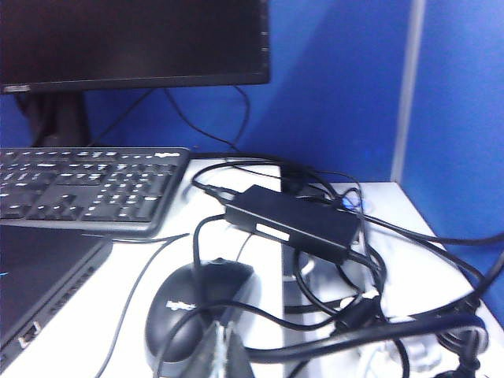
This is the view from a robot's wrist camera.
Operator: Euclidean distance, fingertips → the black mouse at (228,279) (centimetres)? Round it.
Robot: roughly 16 centimetres
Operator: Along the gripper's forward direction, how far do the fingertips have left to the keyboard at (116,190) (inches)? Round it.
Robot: roughly 11 inches
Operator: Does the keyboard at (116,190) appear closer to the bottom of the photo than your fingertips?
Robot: no
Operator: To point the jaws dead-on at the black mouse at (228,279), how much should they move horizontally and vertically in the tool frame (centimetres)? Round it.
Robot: left: 1 centimetre, down: 11 centimetres
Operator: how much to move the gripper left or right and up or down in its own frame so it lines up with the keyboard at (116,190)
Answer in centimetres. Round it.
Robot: left: 16 centimetres, down: 13 centimetres
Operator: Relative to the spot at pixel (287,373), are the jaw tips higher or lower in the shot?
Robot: higher
